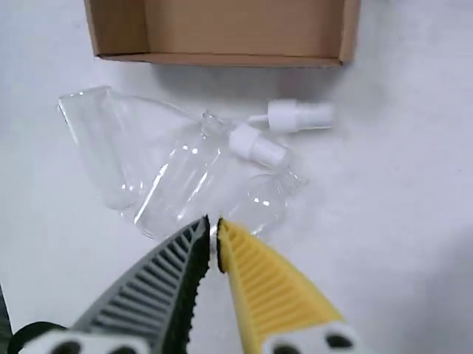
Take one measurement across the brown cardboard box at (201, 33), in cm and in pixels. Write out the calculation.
True size: about 15.3 cm
Opposite edges: (90, 33), (355, 33)
Apparent size = 355 - 90 = 265 px
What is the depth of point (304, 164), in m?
0.237
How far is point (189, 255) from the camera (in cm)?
10.7
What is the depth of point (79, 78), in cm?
28.7
